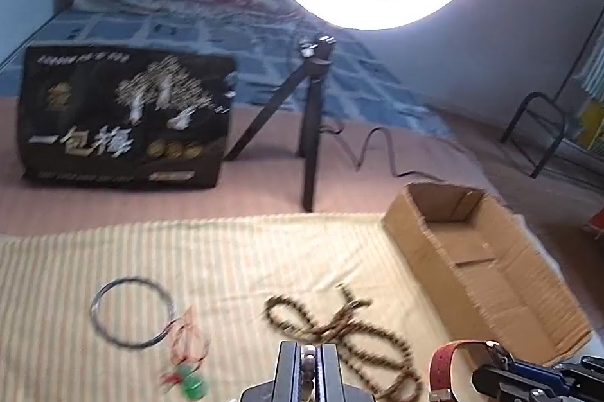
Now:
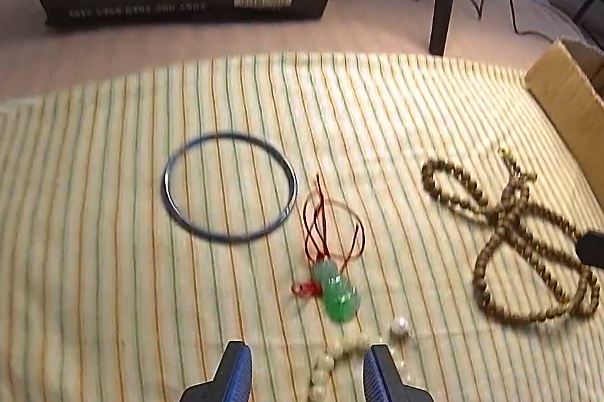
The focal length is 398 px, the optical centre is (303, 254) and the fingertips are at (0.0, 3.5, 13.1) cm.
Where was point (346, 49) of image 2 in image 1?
[228, 213]
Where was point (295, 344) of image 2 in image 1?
out of view
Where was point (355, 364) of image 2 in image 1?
out of view
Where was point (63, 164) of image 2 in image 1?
[33, 289]
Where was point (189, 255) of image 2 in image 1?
[105, 353]
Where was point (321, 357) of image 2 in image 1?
out of view
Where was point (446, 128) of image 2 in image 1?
[294, 271]
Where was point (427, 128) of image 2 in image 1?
[278, 272]
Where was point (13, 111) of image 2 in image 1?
[1, 245]
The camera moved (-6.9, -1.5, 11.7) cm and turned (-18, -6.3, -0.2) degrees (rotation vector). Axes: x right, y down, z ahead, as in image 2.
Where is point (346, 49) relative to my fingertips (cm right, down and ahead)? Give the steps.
In image 1: (228, 213)
Lens distortion: too large to triangulate
Depth ≈ 28.5 cm
Right of the camera ≈ 3.4 cm
Down from the camera ≈ -16.3 cm
Offset = (right, down, depth) - fingertips = (3.4, -16.3, 28.5) - (0.0, 3.5, 13.1) = (3.4, -19.8, 15.4) cm
Would the fingertips close on that exact spot? no
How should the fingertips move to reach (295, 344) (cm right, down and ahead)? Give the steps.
In image 1: out of view, so can't triangulate
Depth ≈ 17.6 cm
Right of the camera = (x - centre x) · depth / focal length = (295 - 303) · 17.6 / 398 = -0.4 cm
Down from the camera = (y - centre y) · depth / focal length = (344 - 254) · 17.6 / 398 = 4.0 cm
Offset = (right, down, depth) - fingertips = (-0.4, 4.0, 17.6) - (0.0, 3.5, 13.1) = (-0.4, 0.5, 4.5) cm
Would the fingertips close on that exact spot? no
